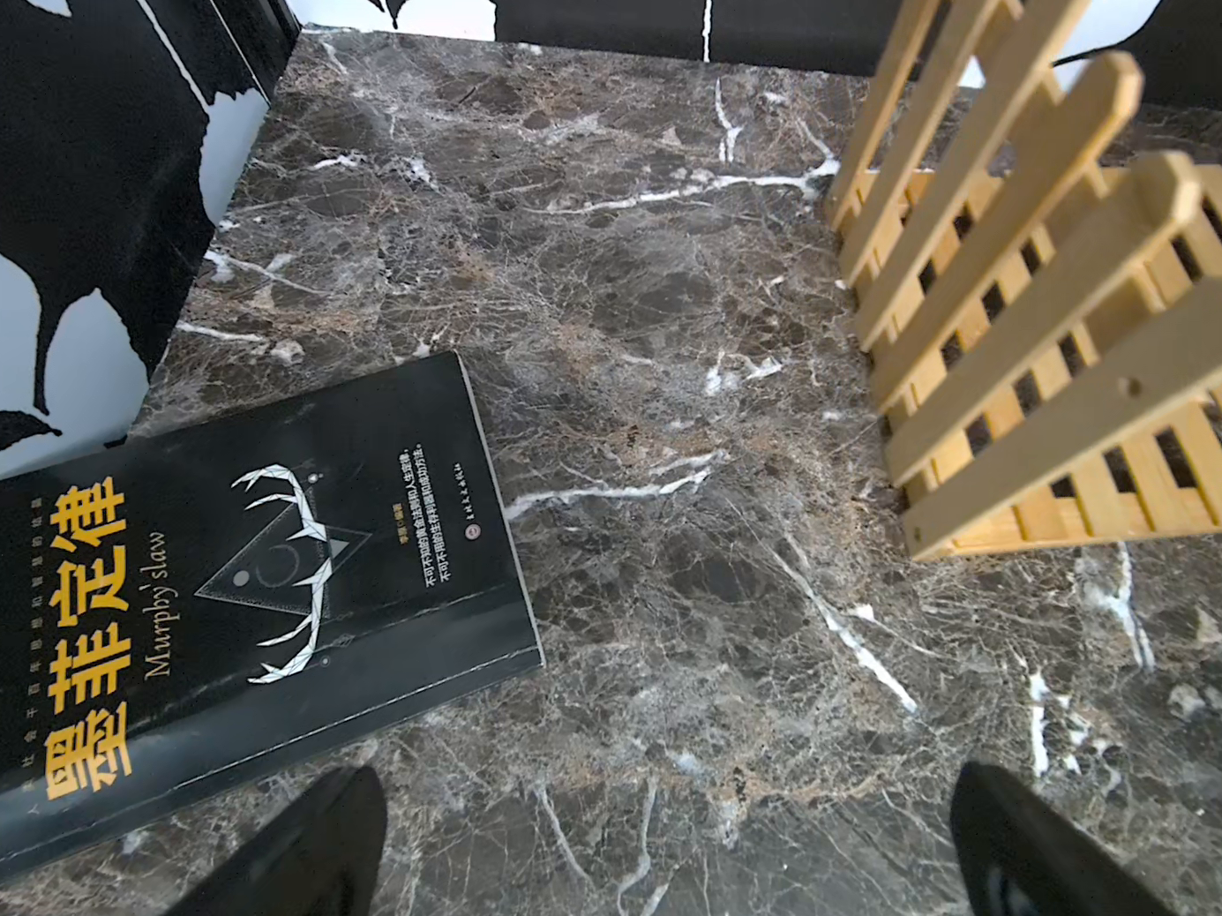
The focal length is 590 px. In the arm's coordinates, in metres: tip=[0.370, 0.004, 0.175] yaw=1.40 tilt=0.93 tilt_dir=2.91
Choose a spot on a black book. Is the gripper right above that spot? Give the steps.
Black book: at (247, 587)
Going straight down, the gripper lands at: (637, 778)
Gap right in the picture ~ -0.162 m
Gap up in the picture ~ 0.067 m
Picture right, in the arm's axes = (cos(yaw), sin(yaw)) = (cos(1.40), sin(1.40)) = (0.170, 0.985)
Picture up, in the arm's axes = (-sin(yaw), cos(yaw)) = (-0.985, 0.170)
Move = gap right * picture right + gap up * picture up = -0.162 * (0.170, 0.985) + 0.067 * (-0.985, 0.170) = (-0.094, -0.148) m
New position = tip + move = (0.370, 0.004) + (-0.094, -0.148) = (0.276, -0.144) m
Length of the move = sqrt((-0.094)**2 + (-0.148)**2) = 0.175 m
Lined up (within 0.02 m)? 0.175 >= 0.02, so no
